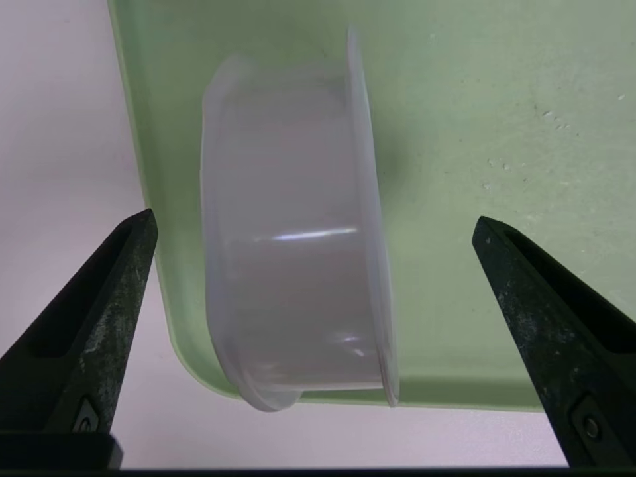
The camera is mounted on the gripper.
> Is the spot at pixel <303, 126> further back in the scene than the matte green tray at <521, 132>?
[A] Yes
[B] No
B
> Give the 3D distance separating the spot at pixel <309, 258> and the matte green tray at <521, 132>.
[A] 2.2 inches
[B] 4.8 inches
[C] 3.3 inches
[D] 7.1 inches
B
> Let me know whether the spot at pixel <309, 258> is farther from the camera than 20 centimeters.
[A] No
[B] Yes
A
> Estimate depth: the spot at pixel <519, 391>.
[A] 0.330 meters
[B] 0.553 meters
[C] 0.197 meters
C
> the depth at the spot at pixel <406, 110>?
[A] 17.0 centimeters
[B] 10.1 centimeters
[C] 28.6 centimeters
A
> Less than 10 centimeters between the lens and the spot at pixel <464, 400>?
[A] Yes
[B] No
B
